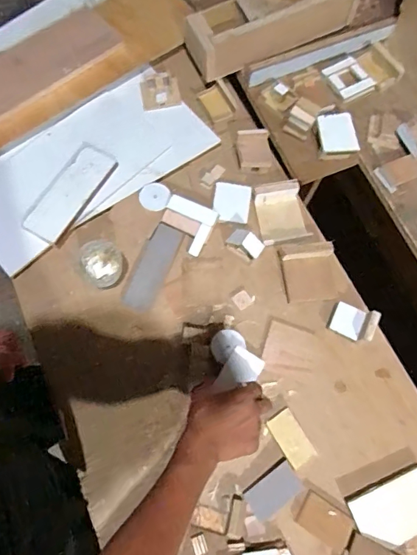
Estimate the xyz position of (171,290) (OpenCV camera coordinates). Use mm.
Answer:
(-62, 21, 734)

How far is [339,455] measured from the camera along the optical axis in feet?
2.179

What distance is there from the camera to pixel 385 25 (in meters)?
0.857

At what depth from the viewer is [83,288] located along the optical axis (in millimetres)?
731

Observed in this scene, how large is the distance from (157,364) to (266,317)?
0.192 m

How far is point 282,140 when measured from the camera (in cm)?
81.1

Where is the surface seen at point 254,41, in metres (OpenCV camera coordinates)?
(0.086, -0.442, 0.794)

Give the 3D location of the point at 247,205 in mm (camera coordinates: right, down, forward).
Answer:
(70, -131, 782)

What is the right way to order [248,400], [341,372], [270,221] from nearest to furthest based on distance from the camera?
[248,400]
[341,372]
[270,221]

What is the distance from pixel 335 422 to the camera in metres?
0.681

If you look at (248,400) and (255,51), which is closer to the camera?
(248,400)

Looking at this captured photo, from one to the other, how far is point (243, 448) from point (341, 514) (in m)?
0.185

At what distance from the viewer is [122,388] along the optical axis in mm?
691

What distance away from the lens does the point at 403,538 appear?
0.628 m

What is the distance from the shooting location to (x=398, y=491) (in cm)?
63.5

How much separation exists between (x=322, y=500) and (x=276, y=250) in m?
0.386

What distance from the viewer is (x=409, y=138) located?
2.565 feet

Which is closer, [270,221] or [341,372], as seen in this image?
[341,372]

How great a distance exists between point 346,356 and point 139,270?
1.202ft

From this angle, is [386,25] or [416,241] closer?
[416,241]

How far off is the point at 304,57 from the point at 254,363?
60.0 centimetres

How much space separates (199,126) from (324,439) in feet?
1.935

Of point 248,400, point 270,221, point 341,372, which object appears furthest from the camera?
point 270,221
